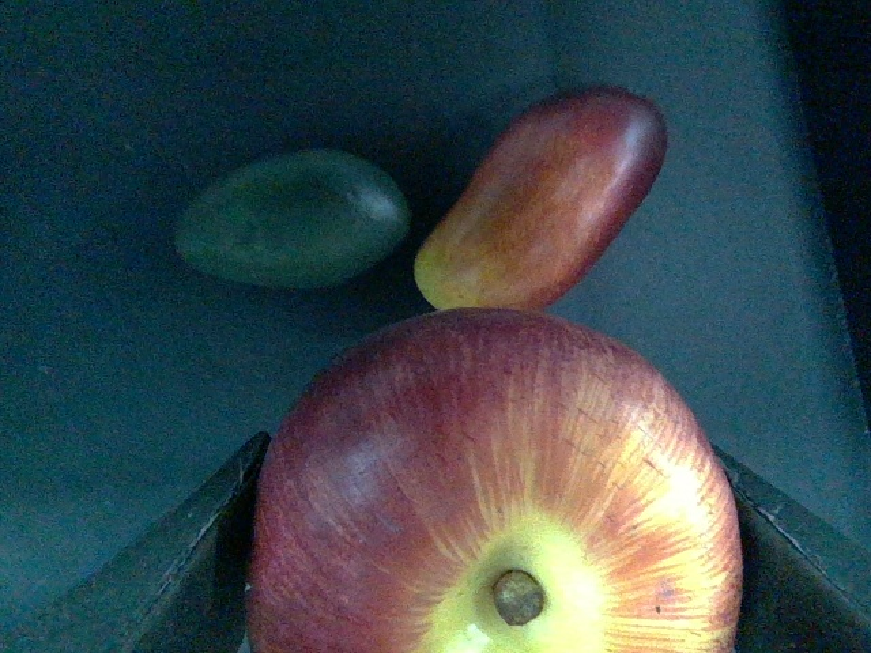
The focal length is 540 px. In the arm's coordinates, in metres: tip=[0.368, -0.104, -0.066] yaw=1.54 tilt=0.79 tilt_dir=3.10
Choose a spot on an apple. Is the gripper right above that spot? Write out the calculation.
Apple: pixel (477, 395)
Spot straight below the gripper: (478, 454)
Offset right in the picture ≈ -0.004 m
Offset up in the picture ≈ 0.005 m
Picture right, in the arm's axes = (cos(yaw), sin(yaw)) = (cos(1.54), sin(1.54)) = (0.031, 1.000)
Picture up, in the arm's axes = (-sin(yaw), cos(yaw)) = (-1.000, 0.031)
Move = offset right × picture right + offset up × picture up = -0.004 × (0.031, 1.000) + 0.005 × (-1.000, 0.031) = (-0.005, -0.004) m
New position = tip + move = (0.368, -0.104) + (-0.005, -0.004) = (0.363, -0.108) m
Distance to move = √((-0.005)² + (-0.004)²) = 0.006 m
Lined up (within 0.02 m)? 0.006 < 0.02, so yes
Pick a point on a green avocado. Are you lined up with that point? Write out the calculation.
Green avocado: pixel (293, 219)
Spot straight below the gripper: (478, 454)
Offset right in the picture ≈ -0.065 m
Offset up in the picture ≈ 0.094 m
Picture right, in the arm's axes = (cos(yaw), sin(yaw)) = (cos(1.54), sin(1.54)) = (0.031, 1.000)
Picture up, in the arm's axes = (-sin(yaw), cos(yaw)) = (-1.000, 0.031)
Move = offset right × picture right + offset up × picture up = -0.065 × (0.031, 1.000) + 0.094 × (-1.000, 0.031) = (-0.096, -0.062) m
New position = tip + move = (0.368, -0.104) + (-0.096, -0.062) = (0.272, -0.166) m
Distance to move = √((-0.096)² + (-0.062)²) = 0.114 m
Lined up (within 0.02 m)? 0.114 ≥ 0.02, so no
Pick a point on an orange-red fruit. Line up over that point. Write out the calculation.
Orange-red fruit: pixel (545, 204)
Spot straight below the gripper: (478, 454)
Offset right in the picture ≈ 0.033 m
Offset up in the picture ≈ 0.098 m
Picture right, in the arm's axes = (cos(yaw), sin(yaw)) = (cos(1.54), sin(1.54)) = (0.031, 1.000)
Picture up, in the arm's axes = (-sin(yaw), cos(yaw)) = (-1.000, 0.031)
Move = offset right × picture right + offset up × picture up = 0.033 × (0.031, 1.000) + 0.098 × (-1.000, 0.031) = (-0.097, 0.036) m
New position = tip + move = (0.368, -0.104) + (-0.097, 0.036) = (0.271, -0.068) m
Distance to move = √((-0.097)² + 0.036²) = 0.103 m
Lined up before moving (within 0.02 m)? 0.103 ≥ 0.02, so no
